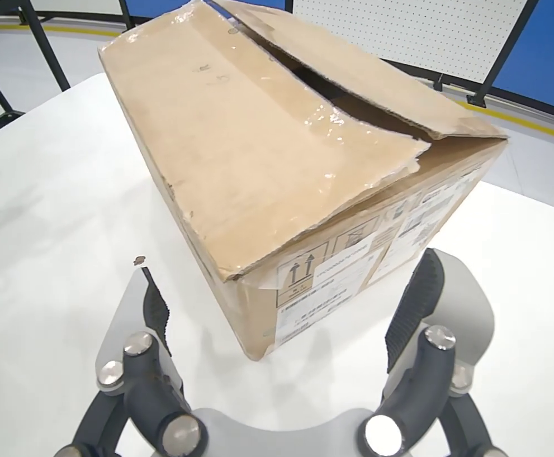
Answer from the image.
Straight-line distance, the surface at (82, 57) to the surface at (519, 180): 114.2 inches.
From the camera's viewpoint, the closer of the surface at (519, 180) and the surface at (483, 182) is the surface at (483, 182).
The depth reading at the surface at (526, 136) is 64.4 inches.
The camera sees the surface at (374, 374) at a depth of 9.7 inches.
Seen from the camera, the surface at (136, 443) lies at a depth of 8.5 inches.
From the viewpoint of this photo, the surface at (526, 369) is 9.7 inches away.
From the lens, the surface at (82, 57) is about 76.7 inches away.
